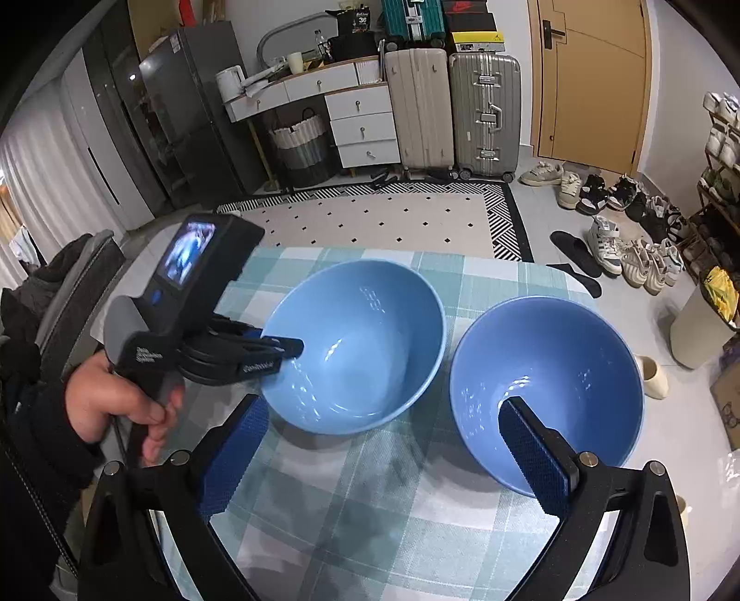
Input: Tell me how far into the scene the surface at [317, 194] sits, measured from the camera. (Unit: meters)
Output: about 1.516 m
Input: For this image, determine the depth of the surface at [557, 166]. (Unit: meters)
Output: about 1.216 m
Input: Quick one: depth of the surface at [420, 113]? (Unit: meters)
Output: about 1.130 m
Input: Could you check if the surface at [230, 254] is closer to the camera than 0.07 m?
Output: no
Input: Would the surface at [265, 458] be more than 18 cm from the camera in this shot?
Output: yes
